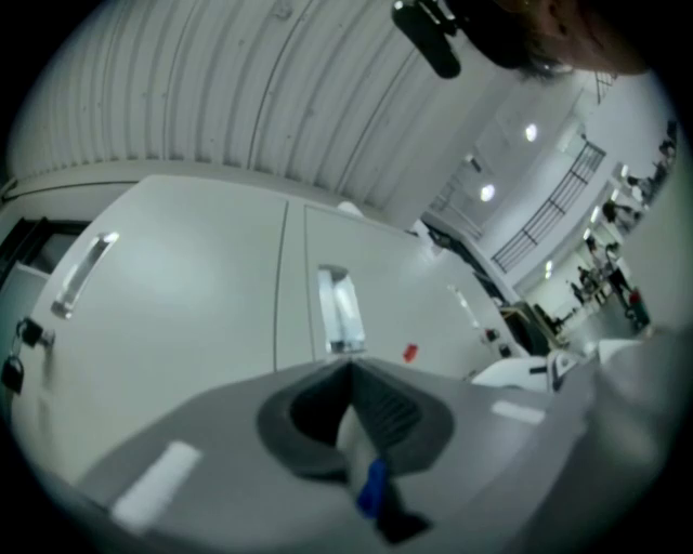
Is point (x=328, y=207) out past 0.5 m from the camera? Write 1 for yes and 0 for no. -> 0
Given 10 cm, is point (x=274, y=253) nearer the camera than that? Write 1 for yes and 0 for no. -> 0
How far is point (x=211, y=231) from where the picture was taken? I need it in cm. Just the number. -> 15.5
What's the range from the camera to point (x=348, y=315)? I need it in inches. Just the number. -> 6.6
